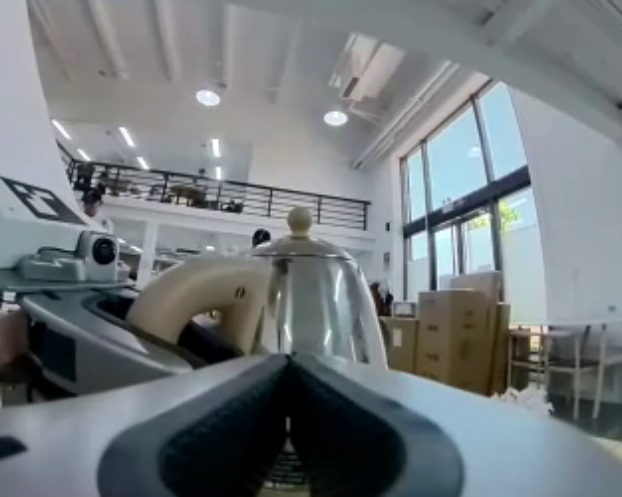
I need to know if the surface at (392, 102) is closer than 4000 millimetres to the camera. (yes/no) no
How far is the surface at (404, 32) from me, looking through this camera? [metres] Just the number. 1.449
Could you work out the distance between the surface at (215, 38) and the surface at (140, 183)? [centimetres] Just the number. 372.7
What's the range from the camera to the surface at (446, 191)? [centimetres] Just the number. 535.5
